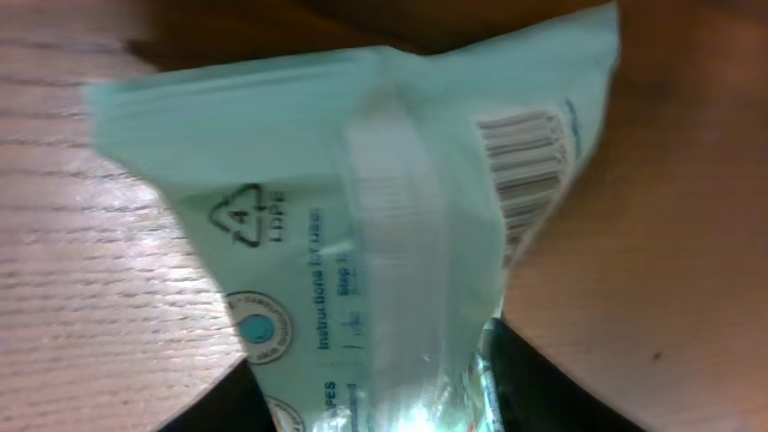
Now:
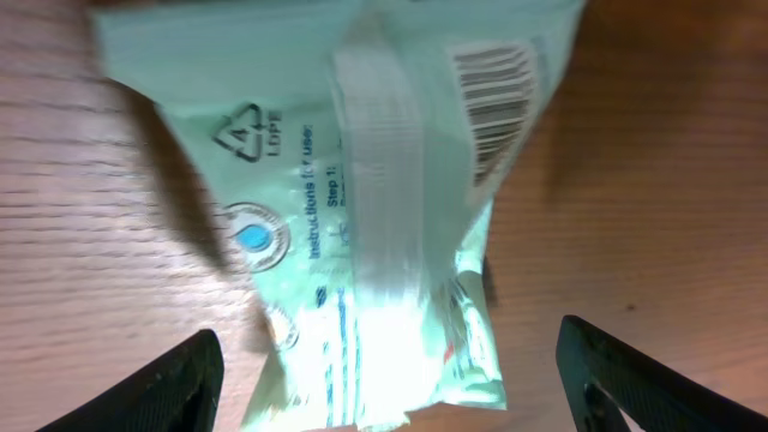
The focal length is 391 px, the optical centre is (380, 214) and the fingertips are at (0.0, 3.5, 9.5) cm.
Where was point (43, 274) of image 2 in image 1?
[28, 344]
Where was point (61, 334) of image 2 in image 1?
[47, 404]
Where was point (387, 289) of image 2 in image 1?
[405, 384]
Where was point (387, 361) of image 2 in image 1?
out of view
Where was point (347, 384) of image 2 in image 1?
out of view
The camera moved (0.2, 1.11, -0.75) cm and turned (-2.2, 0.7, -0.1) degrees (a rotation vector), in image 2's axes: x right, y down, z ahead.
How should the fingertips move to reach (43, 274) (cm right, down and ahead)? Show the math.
Match in image 1: (28, 344)
Lens distortion: small
Corrected for the turn = (28, 344) rotated by (2.2, -0.7, 0.1) degrees = (23, 328)
Shift in y = 328 - 274 = 54 px
Pixels from centre = 328 - 214 = 114 px
Depth = (focal length · move down - pixels from centre · move ahead) / shift = (391 · 1.11 - 114 · (-0.75)) / 54 = (434.01 - (-85.5)) / 54 = 519.51 / 54 = 9.6 cm
Right of the camera = (x - centre x) · depth / focal length = (43 - 380) · 9.6 / 391 = -8.3 cm
Down from the camera = (y - centre y) · depth / focal length = (274 - 214) · 9.6 / 391 = 1.5 cm
From the fingertips = (right, down, depth) - fingertips = (-8.3, 1.5, 9.6) - (0.0, 3.5, 9.5) = (-8.3, -2.0, 0.1) cm
Between the fingers? no
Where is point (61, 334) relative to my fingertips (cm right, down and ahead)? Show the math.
Match in image 1: (47, 404)
Lens distortion: small
Corrected for the turn = (47, 404) rotated by (2.2, -0.7, 0.1) degrees = (44, 387)
Shift in y = 387 - 334 = 53 px
Pixels from centre = 387 - 214 = 173 px
Depth = (focal length · move down - pixels from centre · move ahead) / shift = (391 · 1.11 - 173 · (-0.75)) / 53 = (434.01 - (-129.75)) / 53 = 563.76 / 53 = 10.6 cm
Right of the camera ≈ -8.8 cm
Down from the camera ≈ 3.3 cm
From the fingertips = (right, down, depth) - fingertips = (-8.8, 3.3, 10.6) - (0.0, 3.5, 9.5) = (-8.8, -0.2, 1.1) cm
Between the fingers? no
